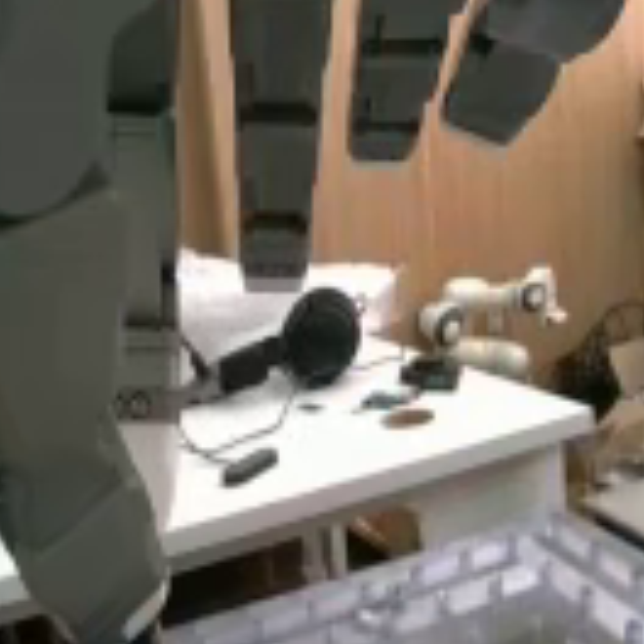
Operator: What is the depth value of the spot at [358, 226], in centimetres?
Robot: The spot at [358, 226] has a depth from the camera of 265.0 cm.
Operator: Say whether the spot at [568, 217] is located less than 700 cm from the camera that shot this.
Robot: Yes
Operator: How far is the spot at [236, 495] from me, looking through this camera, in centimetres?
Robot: The range from the camera to the spot at [236, 495] is 62.1 cm.
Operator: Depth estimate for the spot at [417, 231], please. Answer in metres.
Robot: The spot at [417, 231] sits 2.751 m from the camera.
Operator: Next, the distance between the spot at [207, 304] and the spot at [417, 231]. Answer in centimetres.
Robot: The actual distance between the spot at [207, 304] and the spot at [417, 231] is close to 187.1 cm.
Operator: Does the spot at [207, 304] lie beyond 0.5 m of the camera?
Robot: Yes
